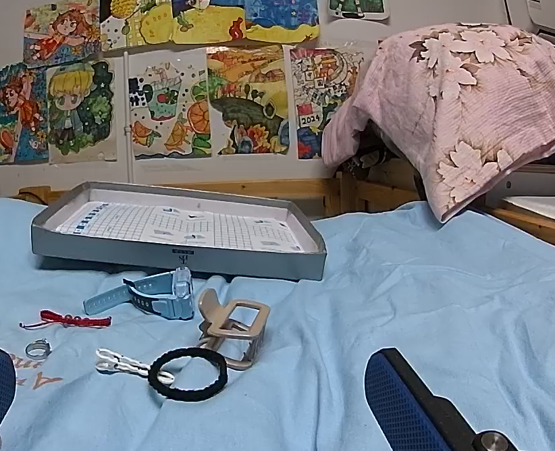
The z-distance from the camera to the point at (256, 330) is 30 centimeters.
The distance from the camera to the point at (50, 210) comes out to 50 centimeters.
In the real scene, the point at (96, 156) and the point at (186, 170) are separated by 32 centimeters, point to point.
Looking at the point at (96, 156) and the point at (274, 236), what sits nearer the lens is the point at (274, 236).
